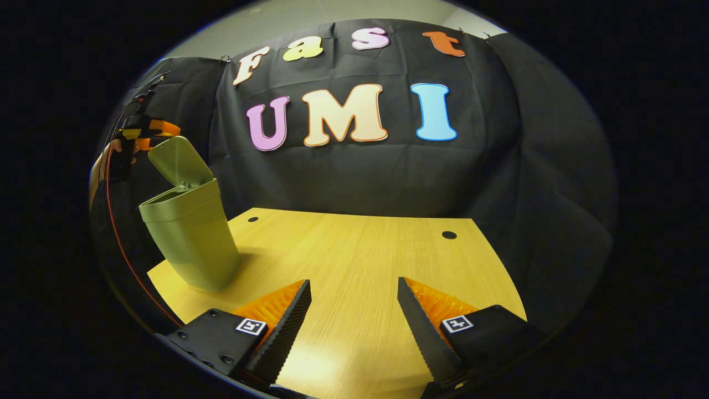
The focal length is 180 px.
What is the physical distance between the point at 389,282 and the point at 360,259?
11.5 cm

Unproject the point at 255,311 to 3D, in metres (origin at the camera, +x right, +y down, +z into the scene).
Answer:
(-0.060, 0.068, 0.089)

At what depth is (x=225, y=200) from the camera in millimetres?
987

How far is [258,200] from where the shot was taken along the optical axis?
0.895m

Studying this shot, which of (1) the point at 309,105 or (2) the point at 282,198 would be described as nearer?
(1) the point at 309,105

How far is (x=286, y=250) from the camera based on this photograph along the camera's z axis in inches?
20.12

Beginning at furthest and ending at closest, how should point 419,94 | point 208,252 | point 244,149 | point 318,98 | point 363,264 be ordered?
1. point 244,149
2. point 318,98
3. point 419,94
4. point 363,264
5. point 208,252

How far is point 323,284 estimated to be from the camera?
1.239 ft

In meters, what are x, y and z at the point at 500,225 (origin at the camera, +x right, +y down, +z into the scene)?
(0.685, 0.043, 0.621)

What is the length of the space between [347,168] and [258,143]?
493 mm

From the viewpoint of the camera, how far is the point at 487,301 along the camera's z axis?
25.6cm

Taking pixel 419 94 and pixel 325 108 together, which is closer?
pixel 419 94

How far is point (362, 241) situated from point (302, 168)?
0.453 metres

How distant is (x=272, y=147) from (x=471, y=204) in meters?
0.930

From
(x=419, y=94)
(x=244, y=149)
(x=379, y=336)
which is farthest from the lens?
(x=244, y=149)

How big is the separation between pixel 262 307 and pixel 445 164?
70.7cm

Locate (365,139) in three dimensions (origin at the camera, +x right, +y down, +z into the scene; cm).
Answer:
(6.1, -33.1, 63.6)

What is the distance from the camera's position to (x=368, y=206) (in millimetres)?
742

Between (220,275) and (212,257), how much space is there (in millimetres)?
59

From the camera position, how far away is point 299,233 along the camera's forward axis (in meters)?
0.615

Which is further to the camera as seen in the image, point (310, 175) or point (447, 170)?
point (310, 175)

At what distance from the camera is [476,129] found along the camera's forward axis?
497 millimetres

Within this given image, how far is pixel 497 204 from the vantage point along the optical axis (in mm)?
595
